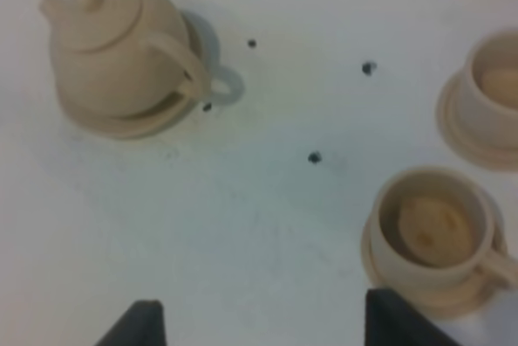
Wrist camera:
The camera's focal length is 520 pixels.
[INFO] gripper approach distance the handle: 211 millimetres
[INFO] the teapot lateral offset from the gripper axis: 78 millimetres to the left
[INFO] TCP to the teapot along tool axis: 214 millimetres
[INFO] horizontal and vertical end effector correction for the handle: 36 millimetres to the left; 24 millimetres up
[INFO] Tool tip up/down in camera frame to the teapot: Up
